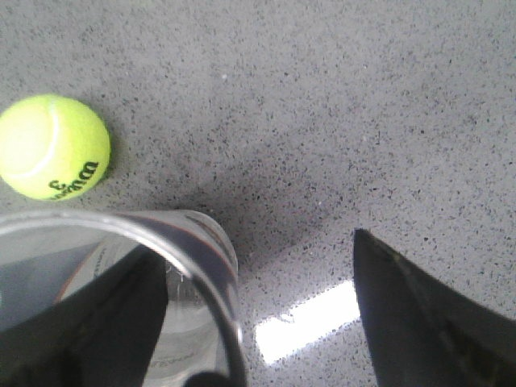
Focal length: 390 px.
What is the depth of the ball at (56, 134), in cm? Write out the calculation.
True span ≈ 6.6 cm
Opposite edges: (56, 94), (56, 200)
Span in pixels = 200 - 94 = 106 px
Depth = focal length · true span / span in pixels = 390 · 6.6 / 106 = 24.3 cm
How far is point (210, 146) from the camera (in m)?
0.300
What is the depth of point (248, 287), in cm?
28.3
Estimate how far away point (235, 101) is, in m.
0.308
